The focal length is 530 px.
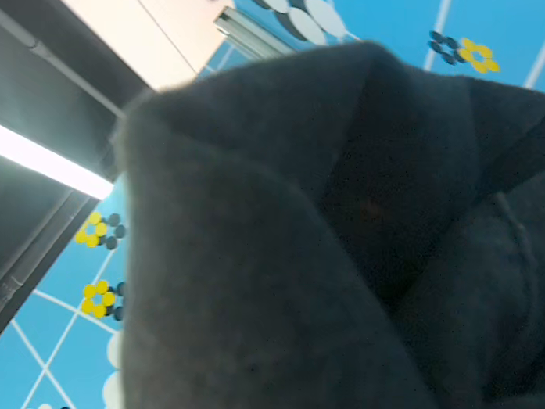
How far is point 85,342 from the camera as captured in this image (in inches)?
28.15

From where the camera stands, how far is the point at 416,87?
7.9 centimetres

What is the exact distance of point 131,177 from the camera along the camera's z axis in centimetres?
6.7

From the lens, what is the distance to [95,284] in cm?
72.9

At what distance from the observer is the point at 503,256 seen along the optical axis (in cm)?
7.4

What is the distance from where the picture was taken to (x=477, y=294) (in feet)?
0.229

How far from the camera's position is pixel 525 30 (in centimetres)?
34.8
